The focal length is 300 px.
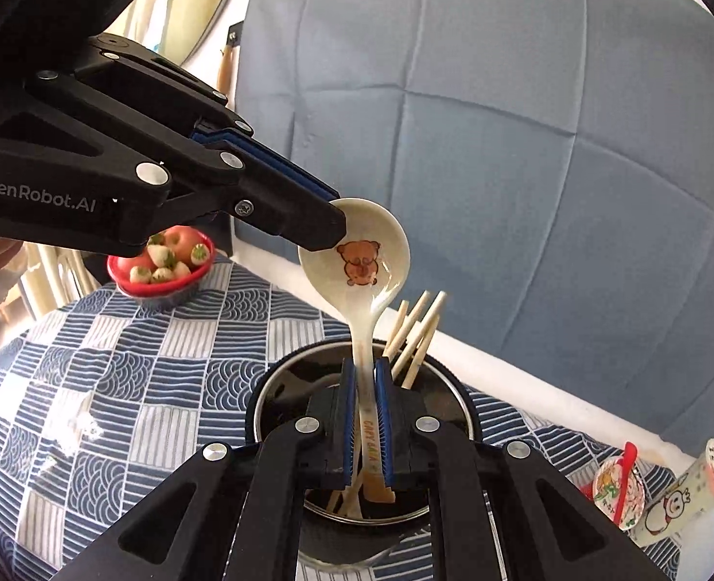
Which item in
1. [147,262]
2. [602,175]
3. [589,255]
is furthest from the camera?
[147,262]

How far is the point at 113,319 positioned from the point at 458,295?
50.3 centimetres

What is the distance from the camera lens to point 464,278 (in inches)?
14.21

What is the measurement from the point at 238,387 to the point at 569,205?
410mm

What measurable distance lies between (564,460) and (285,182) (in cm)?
38.0

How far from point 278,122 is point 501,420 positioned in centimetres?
54.5

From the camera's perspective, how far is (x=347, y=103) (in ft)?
1.149

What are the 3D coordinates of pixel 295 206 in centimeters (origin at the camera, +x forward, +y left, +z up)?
(8.7, 1.9, 2.5)

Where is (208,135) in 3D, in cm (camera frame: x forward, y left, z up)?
(7.7, 4.7, 4.9)

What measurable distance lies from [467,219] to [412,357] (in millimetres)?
232

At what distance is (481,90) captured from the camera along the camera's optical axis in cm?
25.4

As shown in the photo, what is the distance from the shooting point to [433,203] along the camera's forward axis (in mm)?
344

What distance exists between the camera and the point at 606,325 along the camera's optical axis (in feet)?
0.864

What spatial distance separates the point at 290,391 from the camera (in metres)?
0.139

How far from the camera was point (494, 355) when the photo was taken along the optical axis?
0.376m

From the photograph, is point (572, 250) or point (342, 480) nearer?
point (342, 480)

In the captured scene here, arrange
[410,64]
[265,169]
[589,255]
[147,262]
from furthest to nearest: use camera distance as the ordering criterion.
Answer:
[147,262]
[410,64]
[589,255]
[265,169]

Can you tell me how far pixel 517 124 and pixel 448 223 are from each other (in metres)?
0.147

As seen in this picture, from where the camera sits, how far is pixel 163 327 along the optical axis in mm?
352

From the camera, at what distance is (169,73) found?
7.4 cm

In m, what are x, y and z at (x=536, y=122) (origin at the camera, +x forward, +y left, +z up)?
(0.235, -0.187, 0.177)

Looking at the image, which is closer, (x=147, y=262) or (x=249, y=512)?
(x=249, y=512)

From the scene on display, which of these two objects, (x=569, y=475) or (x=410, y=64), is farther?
(x=410, y=64)
